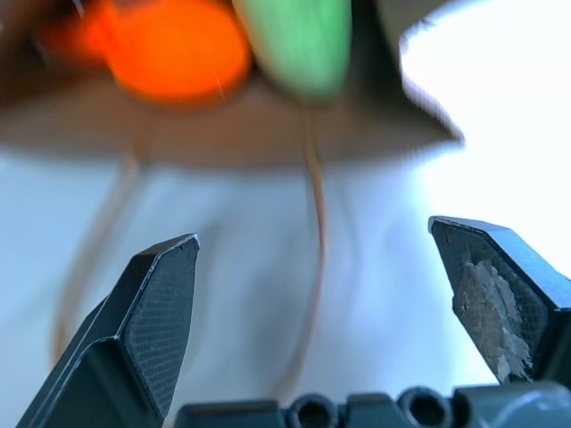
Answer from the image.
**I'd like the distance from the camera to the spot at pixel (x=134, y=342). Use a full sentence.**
The estimated depth of the spot at pixel (x=134, y=342) from the camera is 63 millimeters.

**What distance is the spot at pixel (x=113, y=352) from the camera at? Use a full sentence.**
From the lens, the spot at pixel (x=113, y=352) is about 60 millimeters away.

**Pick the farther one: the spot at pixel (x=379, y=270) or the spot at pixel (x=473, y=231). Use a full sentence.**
Given the spot at pixel (x=379, y=270) and the spot at pixel (x=473, y=231), the farther one from the lens is the spot at pixel (x=379, y=270).

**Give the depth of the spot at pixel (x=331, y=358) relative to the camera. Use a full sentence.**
The estimated depth of the spot at pixel (x=331, y=358) from the camera is 111 millimeters.

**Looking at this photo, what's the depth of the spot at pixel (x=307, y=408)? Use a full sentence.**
Along the camera's viewing axis, the spot at pixel (x=307, y=408) is 61 millimeters out.

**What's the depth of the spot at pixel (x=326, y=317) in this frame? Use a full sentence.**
The camera is separated from the spot at pixel (x=326, y=317) by 117 millimeters.

